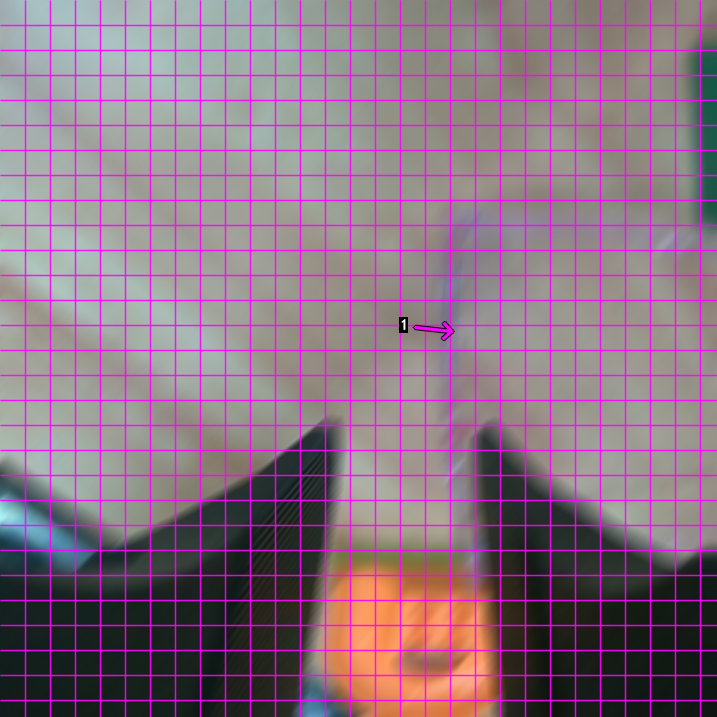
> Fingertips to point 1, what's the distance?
About 10.9 centimetres
